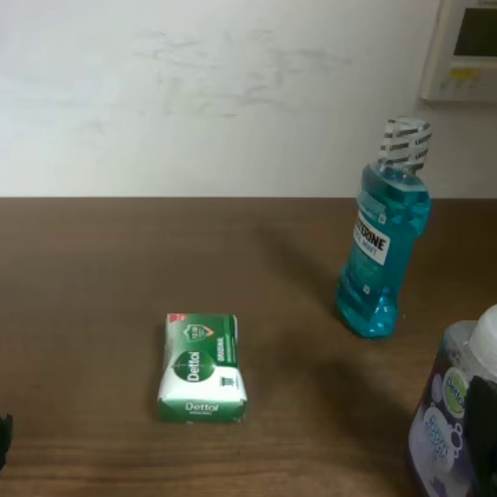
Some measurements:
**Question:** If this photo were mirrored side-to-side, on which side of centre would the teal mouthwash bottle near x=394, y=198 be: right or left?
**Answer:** left

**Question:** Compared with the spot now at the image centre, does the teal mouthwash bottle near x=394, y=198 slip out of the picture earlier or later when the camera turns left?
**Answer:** earlier

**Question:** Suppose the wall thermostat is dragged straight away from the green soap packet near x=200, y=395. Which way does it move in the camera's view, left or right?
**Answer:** right

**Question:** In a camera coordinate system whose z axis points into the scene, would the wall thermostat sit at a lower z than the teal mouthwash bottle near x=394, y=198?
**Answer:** no

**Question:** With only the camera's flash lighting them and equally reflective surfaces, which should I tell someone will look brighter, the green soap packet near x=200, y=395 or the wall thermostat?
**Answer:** the green soap packet

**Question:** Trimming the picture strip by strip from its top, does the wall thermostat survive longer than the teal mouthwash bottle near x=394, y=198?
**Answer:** no

